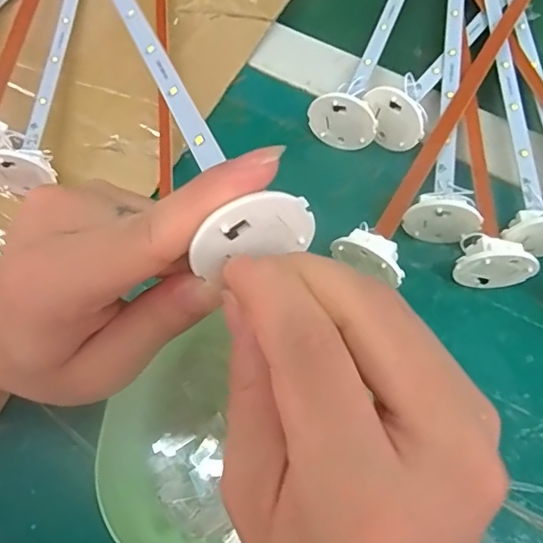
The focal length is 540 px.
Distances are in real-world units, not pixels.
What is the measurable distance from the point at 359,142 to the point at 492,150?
0.259 feet

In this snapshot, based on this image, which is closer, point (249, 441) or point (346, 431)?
point (346, 431)

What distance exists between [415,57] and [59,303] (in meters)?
0.282

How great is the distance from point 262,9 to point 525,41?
166 mm

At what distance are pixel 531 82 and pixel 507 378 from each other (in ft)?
0.585

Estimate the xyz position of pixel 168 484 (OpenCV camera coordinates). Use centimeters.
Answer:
(-4.9, 10.1, 25.7)

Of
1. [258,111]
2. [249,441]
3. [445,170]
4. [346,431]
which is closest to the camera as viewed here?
[346,431]

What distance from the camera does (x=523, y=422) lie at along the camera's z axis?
262 millimetres

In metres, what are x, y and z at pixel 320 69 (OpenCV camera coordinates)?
(0.030, -0.126, 0.336)

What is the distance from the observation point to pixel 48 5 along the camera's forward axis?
34.8 cm

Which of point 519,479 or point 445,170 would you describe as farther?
point 445,170

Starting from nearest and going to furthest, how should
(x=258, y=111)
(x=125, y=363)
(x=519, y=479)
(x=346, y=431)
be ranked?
(x=346, y=431)
(x=125, y=363)
(x=519, y=479)
(x=258, y=111)

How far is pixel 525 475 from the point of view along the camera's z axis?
25.4 cm

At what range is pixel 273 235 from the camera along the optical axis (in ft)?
0.526

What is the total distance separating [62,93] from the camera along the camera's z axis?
13.21 inches

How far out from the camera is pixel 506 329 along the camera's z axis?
0.279 metres

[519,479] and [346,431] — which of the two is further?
[519,479]

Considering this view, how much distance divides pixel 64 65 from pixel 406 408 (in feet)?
1.022

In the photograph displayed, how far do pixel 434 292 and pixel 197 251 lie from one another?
6.74 inches

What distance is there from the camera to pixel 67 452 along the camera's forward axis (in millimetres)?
272

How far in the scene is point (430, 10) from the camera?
35.4cm

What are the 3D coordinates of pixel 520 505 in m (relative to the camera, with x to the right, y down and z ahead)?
(0.116, 0.108, 0.250)

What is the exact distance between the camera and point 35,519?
10.26 inches
